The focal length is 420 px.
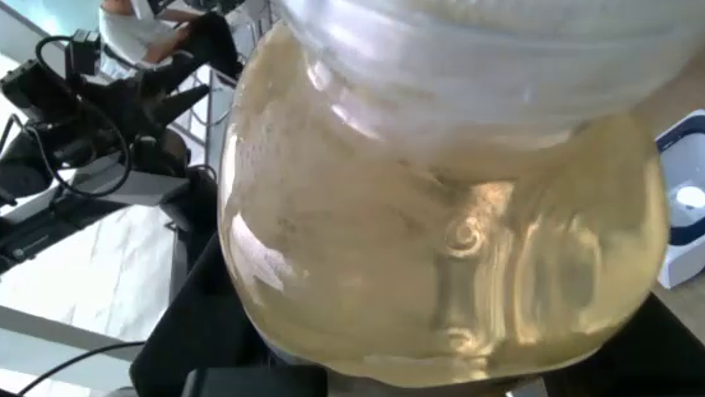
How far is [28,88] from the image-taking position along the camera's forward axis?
408mm

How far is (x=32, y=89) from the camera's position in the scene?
41.0cm

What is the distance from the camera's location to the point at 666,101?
441 mm

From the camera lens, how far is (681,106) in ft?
1.407
